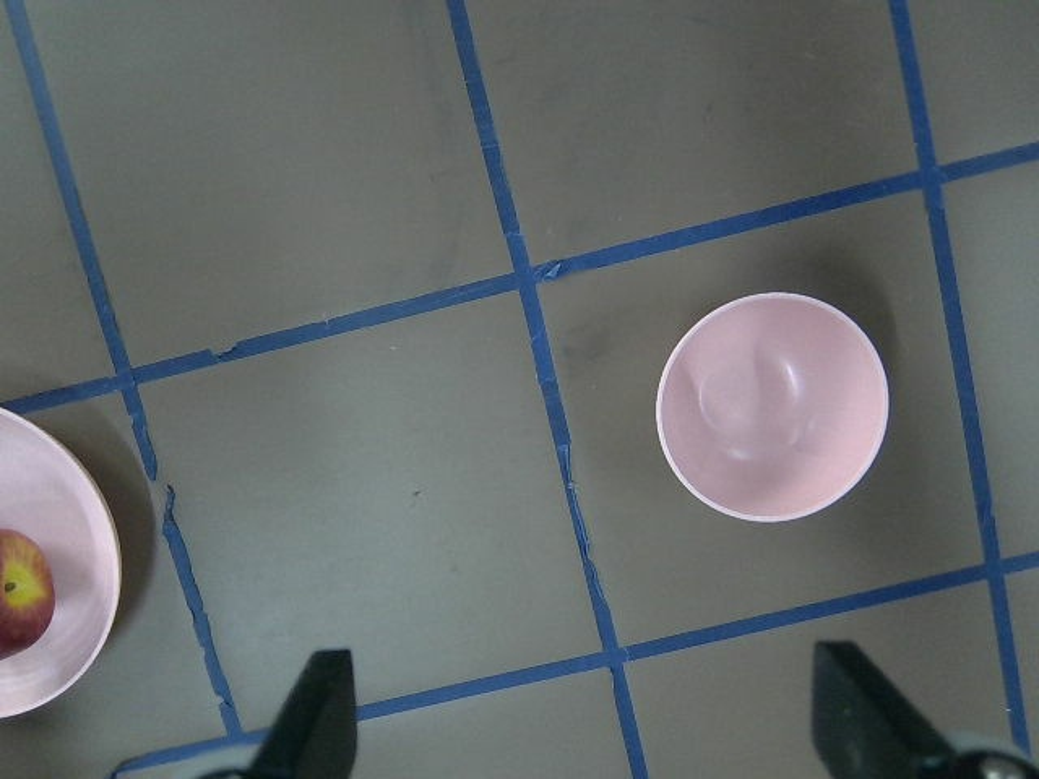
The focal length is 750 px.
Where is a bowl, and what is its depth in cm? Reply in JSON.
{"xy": [773, 385], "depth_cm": 43.3}
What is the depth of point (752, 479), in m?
0.43
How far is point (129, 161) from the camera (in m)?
0.42
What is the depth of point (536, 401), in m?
0.44
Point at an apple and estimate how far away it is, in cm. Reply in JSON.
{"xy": [26, 583], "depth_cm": 42.2}
